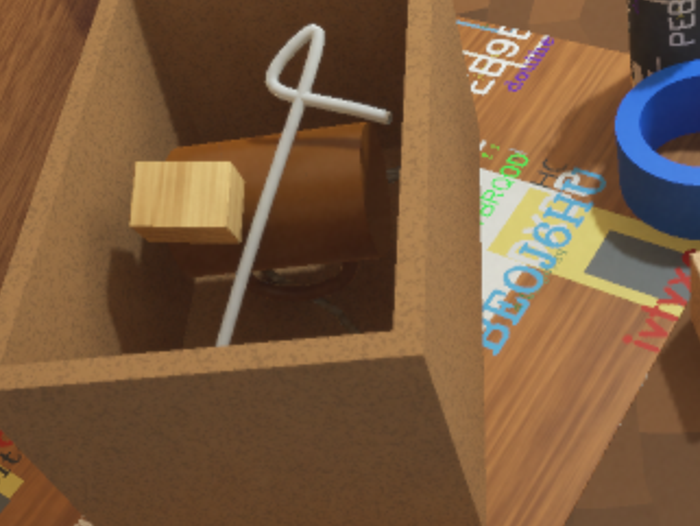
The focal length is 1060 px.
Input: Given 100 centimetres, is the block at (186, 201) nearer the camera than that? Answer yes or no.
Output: Yes
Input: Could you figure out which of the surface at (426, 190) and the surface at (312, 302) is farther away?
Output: The surface at (312, 302)
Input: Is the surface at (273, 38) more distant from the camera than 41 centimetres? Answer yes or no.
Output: Yes
